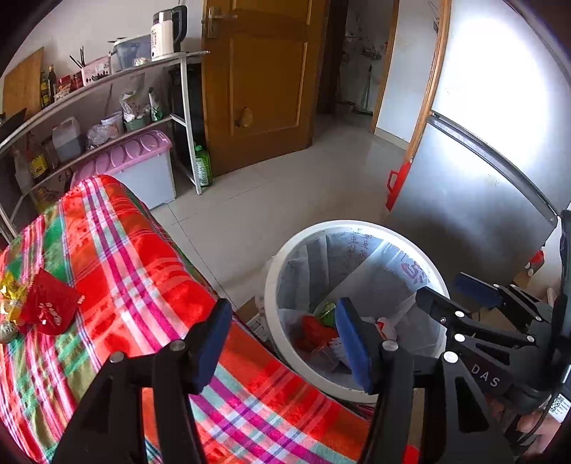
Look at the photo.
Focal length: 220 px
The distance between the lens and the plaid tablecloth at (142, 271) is 17.3 centimetres.
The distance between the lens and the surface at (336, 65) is 198.6 centimetres.
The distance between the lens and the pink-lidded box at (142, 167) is 77.7 centimetres.
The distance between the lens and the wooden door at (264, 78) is 93.9 centimetres.
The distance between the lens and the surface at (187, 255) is 82.3 centimetres.
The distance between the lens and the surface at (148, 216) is 32.9 centimetres.
